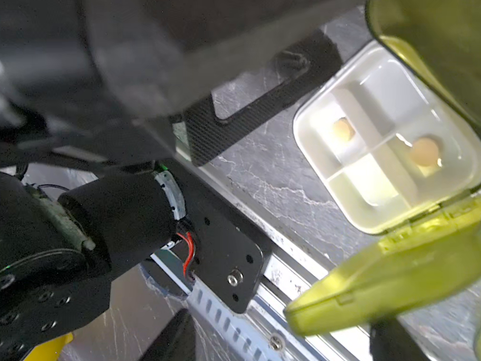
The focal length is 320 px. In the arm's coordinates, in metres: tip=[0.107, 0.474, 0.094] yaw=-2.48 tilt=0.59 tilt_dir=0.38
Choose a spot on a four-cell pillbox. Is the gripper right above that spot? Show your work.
Four-cell pillbox: at (391, 152)
Spot straight below the gripper: (298, 313)
Gap right in the image ≈ 0.007 m
Gap up in the image ≈ 0.031 m
Image right, in the arm's axes = (cos(yaw), sin(yaw)) = (cos(-2.48), sin(-2.48)) = (-0.789, -0.614)
Image up, in the arm's axes = (-sin(yaw), cos(yaw)) = (0.614, -0.789)
Move = gap right × image right + gap up × image up = 0.007 × (-0.789, -0.614) + 0.031 × (0.614, -0.789) = (0.014, -0.029) m
New position = tip + move = (0.107, 0.474) + (0.014, -0.029) = (0.121, 0.445) m
Distance to move = √(0.014² + (-0.029)²) = 0.032 m
Lined up (within 0.02 m)? 0.032 ≥ 0.02, so no
